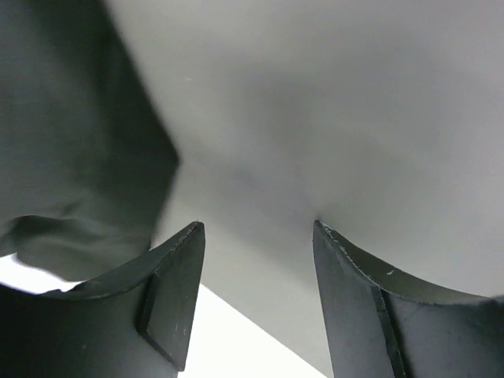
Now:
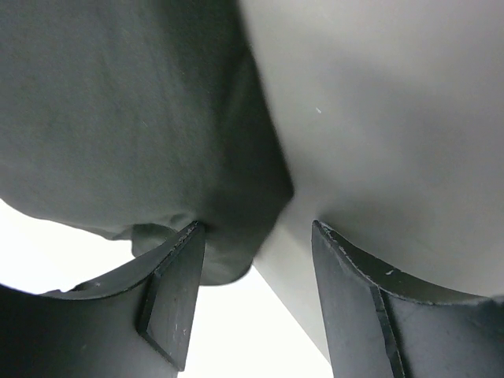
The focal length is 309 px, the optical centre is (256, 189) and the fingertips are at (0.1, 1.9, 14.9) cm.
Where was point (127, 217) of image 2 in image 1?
[13, 211]
